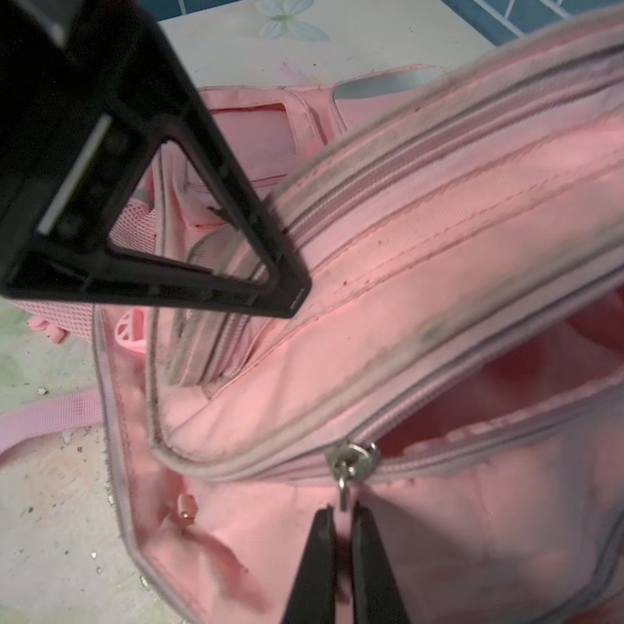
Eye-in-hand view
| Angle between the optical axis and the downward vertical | 27 degrees |
